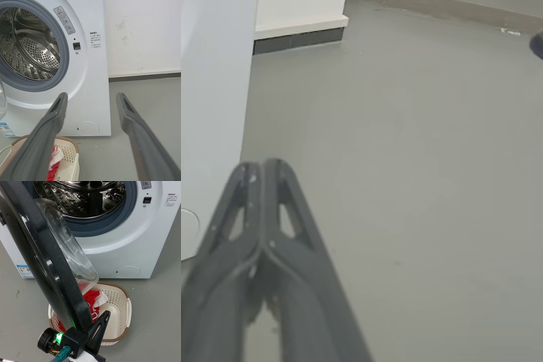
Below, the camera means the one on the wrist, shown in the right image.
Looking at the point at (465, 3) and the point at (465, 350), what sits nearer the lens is the point at (465, 350).
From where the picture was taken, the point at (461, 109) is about 124 centimetres away.
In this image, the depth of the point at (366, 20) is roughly 154 centimetres.
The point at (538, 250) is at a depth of 93 centimetres.
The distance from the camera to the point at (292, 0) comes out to 124 centimetres.
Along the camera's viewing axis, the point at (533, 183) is 108 centimetres out.
